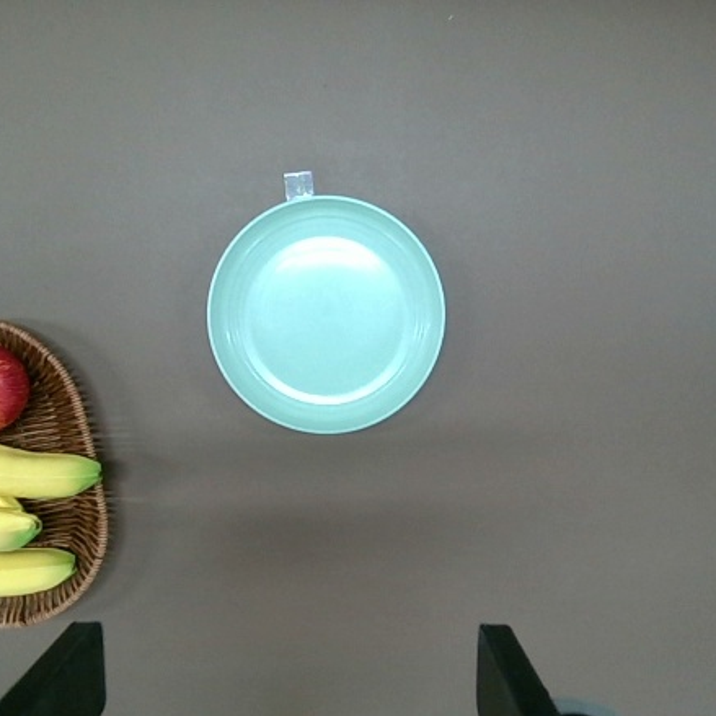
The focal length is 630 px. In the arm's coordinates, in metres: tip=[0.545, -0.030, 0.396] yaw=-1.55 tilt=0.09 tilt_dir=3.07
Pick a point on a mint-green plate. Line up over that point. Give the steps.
Mint-green plate: pixel (325, 297)
Going straight down, the gripper lands at: (324, 389)
Offset right in the image ≈ 0.003 m
Offset up in the image ≈ 0.078 m
Image right, in the arm's axes = (cos(yaw), sin(yaw)) = (cos(-1.55), sin(-1.55)) = (0.021, -1.000)
Image up, in the arm's axes = (-sin(yaw), cos(yaw)) = (1.000, 0.021)
Move = offset right * image right + offset up * image up = 0.003 * (0.021, -1.000) + 0.078 * (1.000, 0.021) = (0.078, -0.001) m
Target = tip + move = (0.545, -0.030) + (0.078, -0.001) = (0.623, -0.031) m
Distance to move = sqrt(0.078^2 + (-0.001)^2) = 0.078 m
Lined up to begin with (within 0.02 m)? 0.078 >= 0.02, so no
